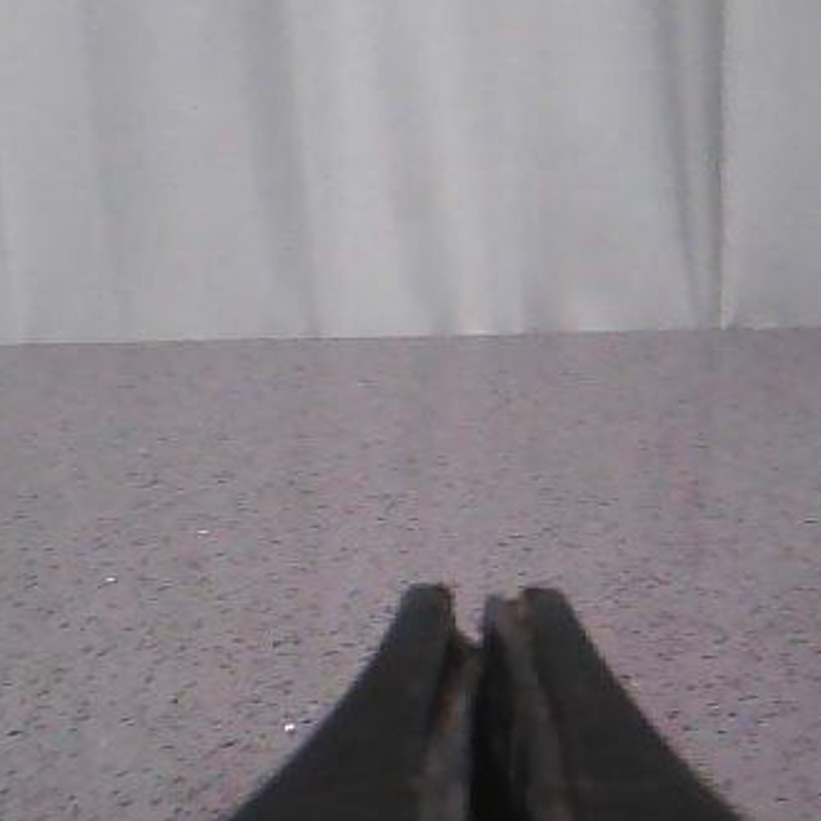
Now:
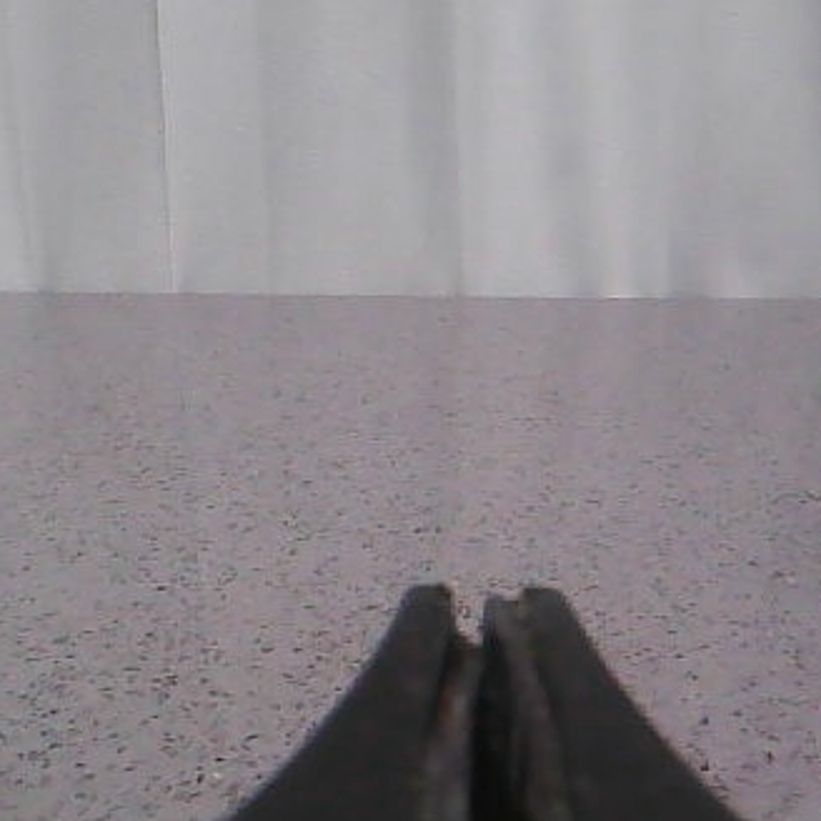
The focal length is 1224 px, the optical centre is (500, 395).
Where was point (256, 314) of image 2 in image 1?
[106, 364]
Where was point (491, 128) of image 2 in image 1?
[341, 168]
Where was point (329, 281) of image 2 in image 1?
[181, 322]
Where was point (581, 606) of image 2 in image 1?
hidden
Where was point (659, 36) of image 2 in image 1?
[505, 76]
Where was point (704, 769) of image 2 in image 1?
out of view
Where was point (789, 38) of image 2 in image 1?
[631, 78]
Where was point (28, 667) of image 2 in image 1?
out of view
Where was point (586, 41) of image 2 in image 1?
[433, 81]
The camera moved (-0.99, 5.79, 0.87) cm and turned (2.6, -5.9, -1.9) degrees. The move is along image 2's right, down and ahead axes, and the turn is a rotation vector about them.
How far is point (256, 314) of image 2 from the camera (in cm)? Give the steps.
In image 1: (106, 364)
Lens distortion: small
Corrected for the turn = (106, 364) rotated by (-2.6, 5.9, 1.9) degrees = (241, 409)
Disparity in y = 409 - 314 = 95 px
Pixels from centre = 409 - 395 = 14 px
Depth = (focal length * move down - pixels from centre * move ahead) / disparity = (1224 * 5.79 - 14 * 0.87) / 95 = (7086.96 - 12.18) / 95 = 7074.78 / 95 = 74.5 cm
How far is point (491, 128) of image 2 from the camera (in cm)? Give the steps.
In image 1: (341, 168)
Lens distortion: small
Corrected for the turn = (341, 168) rotated by (-2.6, 5.9, 1.9) degrees = (475, 224)
Disparity in y = 224 - 128 = 96 px
Pixels from centre = 224 - 395 = -171 px
Depth = (focal length * move down - pixels from centre * move ahead) / disparity = (1224 * 5.79 - (-171) * 0.87) / 96 = (7086.96 - (-148.77)) / 96 = 7235.73 / 96 = 75.4 cm
